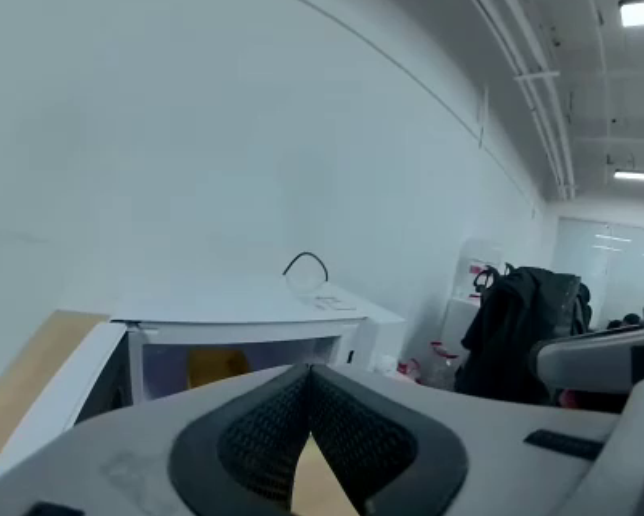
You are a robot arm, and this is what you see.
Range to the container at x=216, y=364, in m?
0.427 meters
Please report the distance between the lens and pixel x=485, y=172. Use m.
1.821 meters
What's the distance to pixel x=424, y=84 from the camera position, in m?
1.203 meters
